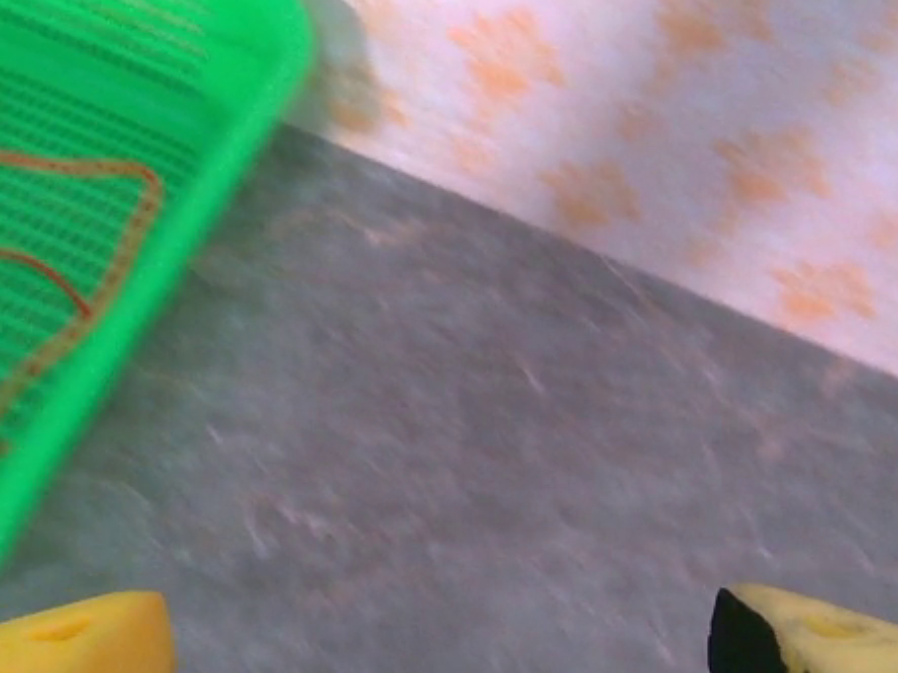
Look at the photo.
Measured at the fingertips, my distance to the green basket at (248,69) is 0.368 m.
